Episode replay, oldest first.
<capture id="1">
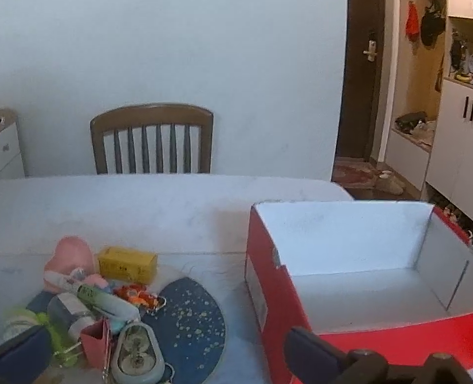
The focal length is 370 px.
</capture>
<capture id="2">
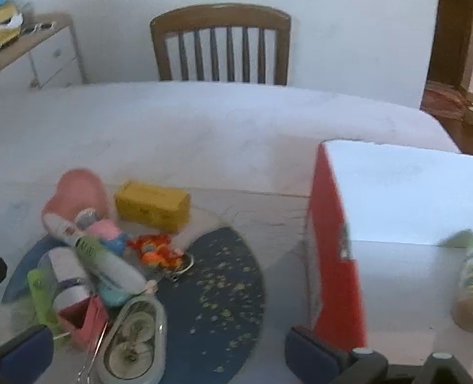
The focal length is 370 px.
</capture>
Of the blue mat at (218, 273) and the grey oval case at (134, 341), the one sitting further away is the blue mat.
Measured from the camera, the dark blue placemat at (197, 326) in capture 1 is 15.5 inches away.
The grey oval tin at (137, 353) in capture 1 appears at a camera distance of 12.9 inches.
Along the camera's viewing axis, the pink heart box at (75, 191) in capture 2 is 13.7 inches out.
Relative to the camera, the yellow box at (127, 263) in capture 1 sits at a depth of 17.4 inches.
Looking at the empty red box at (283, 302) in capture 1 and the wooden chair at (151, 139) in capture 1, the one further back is the wooden chair.
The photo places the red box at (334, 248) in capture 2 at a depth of 9.2 inches.
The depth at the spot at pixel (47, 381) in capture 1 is 11.5 inches.
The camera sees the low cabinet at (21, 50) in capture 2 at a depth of 35.7 inches.
